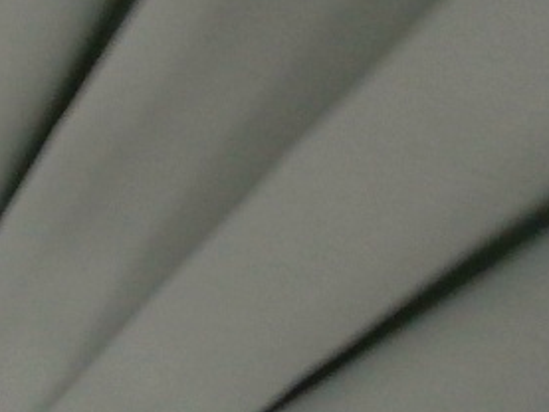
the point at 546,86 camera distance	20.7cm
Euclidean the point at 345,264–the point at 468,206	5.1cm
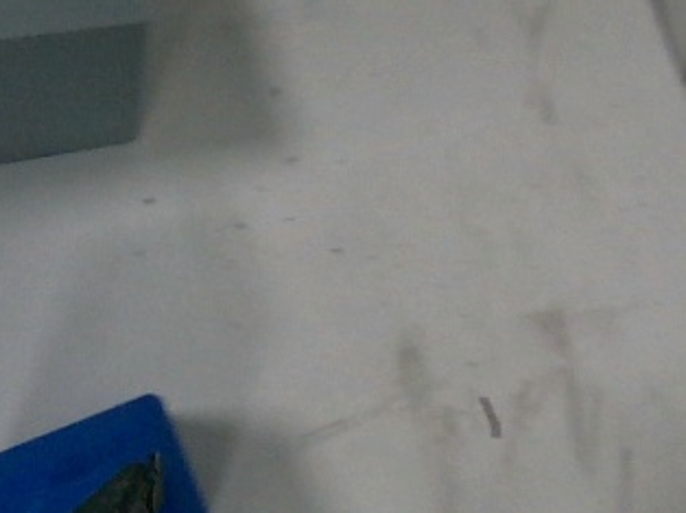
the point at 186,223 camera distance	28.4cm
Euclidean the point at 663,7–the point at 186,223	21.7cm
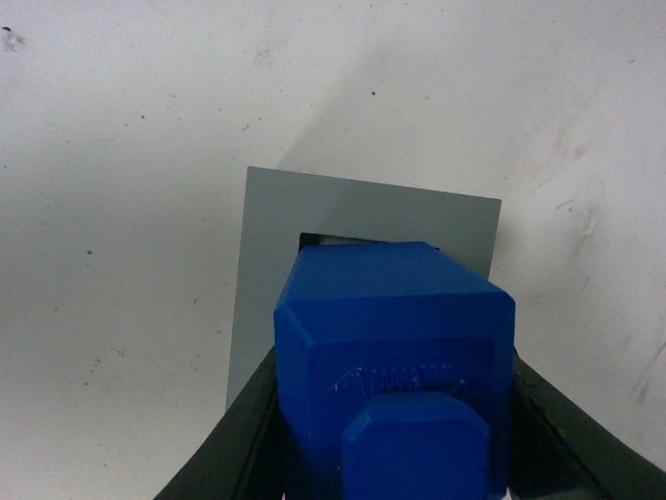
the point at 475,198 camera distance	14.3cm
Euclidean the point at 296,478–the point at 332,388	1.9cm
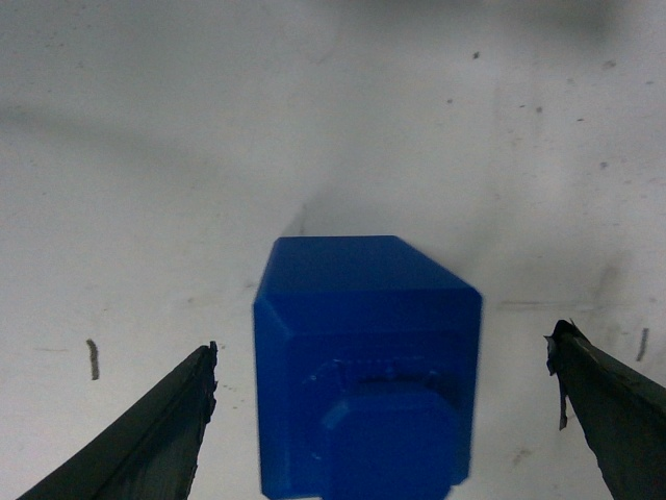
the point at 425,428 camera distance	7.0cm
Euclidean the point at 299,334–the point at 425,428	2.7cm
